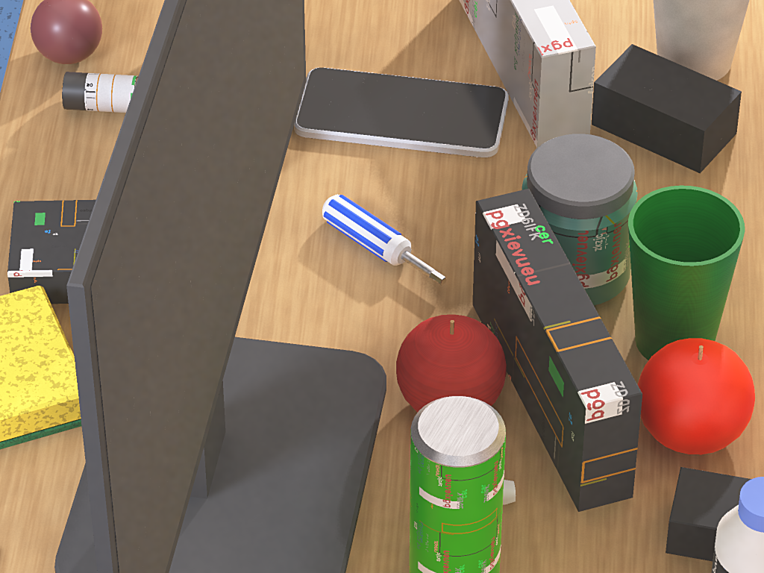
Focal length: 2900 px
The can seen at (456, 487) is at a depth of 161 cm.
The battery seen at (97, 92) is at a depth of 198 cm.
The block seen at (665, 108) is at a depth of 195 cm.
